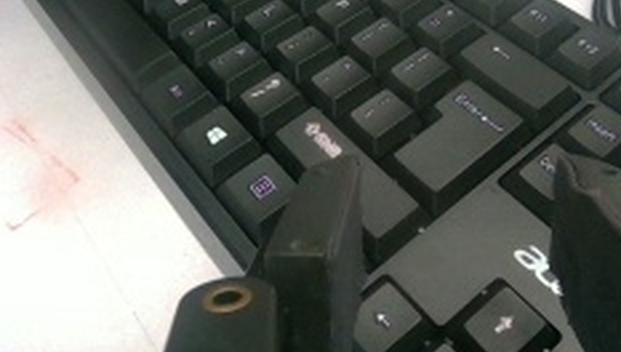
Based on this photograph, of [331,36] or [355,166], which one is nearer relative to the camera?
[355,166]

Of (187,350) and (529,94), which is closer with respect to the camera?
(187,350)

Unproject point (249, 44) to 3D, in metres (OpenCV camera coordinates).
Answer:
(-0.019, -0.043, 0.195)

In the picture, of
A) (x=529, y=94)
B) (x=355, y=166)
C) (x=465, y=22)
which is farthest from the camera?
(x=465, y=22)

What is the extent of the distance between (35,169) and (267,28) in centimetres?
8.6

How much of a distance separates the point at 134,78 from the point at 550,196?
13.0 centimetres

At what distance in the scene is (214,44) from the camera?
0.626ft

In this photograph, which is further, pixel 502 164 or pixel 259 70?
pixel 259 70

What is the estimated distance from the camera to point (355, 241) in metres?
0.088

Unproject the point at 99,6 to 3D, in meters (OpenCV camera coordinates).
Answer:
(-0.072, -0.059, 0.216)

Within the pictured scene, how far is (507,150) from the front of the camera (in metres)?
0.148

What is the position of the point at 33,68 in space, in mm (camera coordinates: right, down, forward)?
(-100, -40, 230)

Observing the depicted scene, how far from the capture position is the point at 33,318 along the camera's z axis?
168 millimetres

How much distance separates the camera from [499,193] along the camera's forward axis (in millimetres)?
143

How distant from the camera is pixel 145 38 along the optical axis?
0.200 metres

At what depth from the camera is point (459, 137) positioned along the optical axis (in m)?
0.150

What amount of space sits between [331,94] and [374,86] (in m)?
0.013

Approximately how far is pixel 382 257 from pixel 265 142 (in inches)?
1.97

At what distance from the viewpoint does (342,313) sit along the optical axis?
8.0 centimetres

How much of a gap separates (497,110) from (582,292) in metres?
0.077

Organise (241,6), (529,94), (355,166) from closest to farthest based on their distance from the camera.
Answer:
(355,166), (529,94), (241,6)

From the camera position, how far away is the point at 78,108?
0.214 meters

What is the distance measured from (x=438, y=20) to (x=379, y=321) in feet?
0.318
